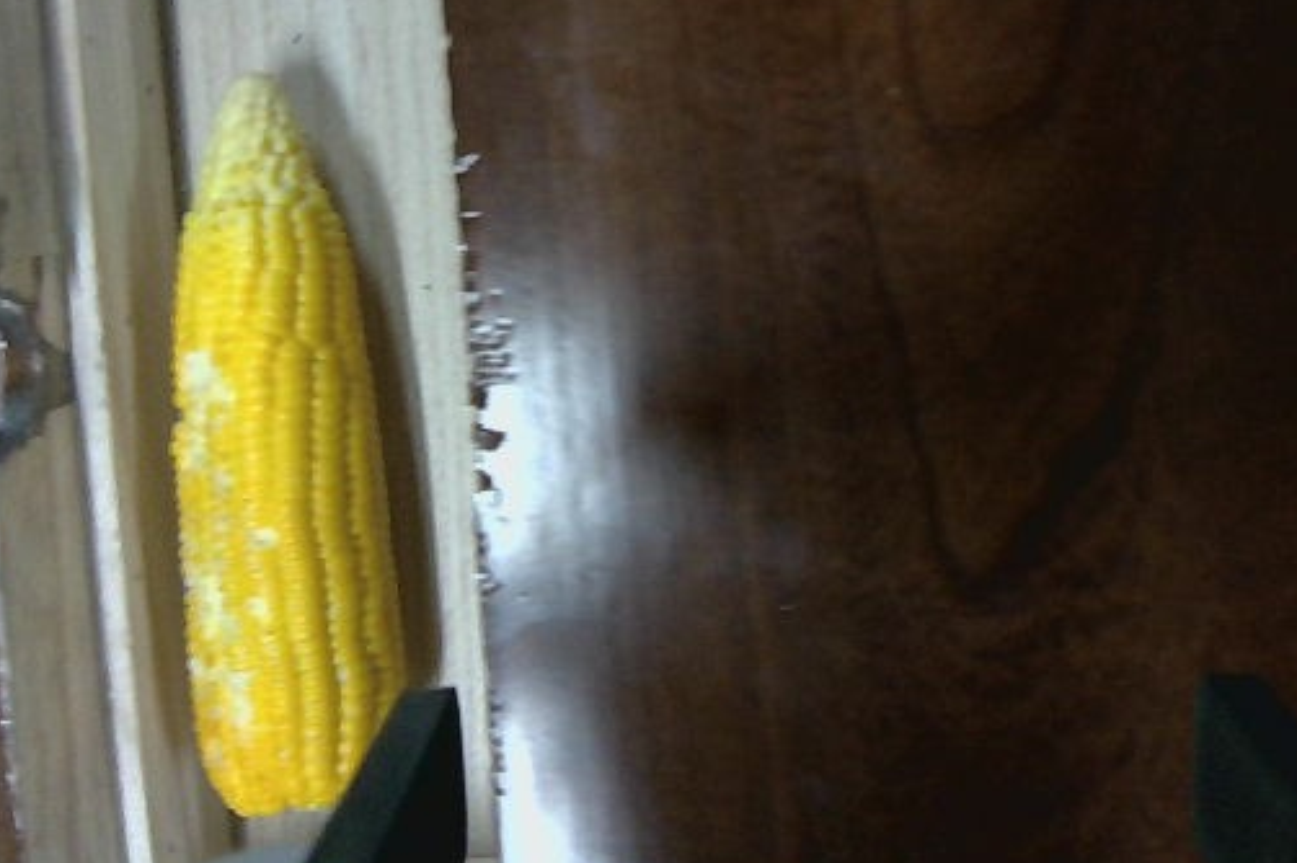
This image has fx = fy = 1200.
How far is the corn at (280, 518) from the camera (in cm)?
29.8
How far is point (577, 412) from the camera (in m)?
0.239
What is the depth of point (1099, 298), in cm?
23.5
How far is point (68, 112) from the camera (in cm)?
29.4
